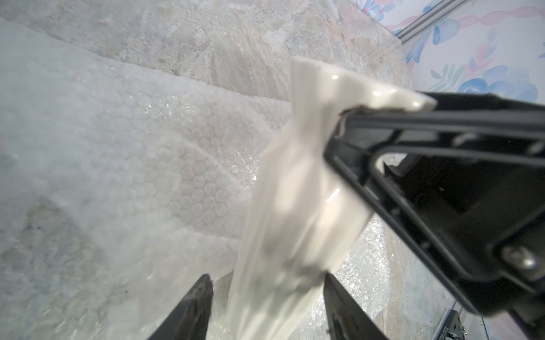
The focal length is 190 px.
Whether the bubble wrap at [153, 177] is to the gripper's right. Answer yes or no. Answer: No
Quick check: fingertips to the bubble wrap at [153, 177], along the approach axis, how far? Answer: The bubble wrap at [153, 177]: 0.077 meters.
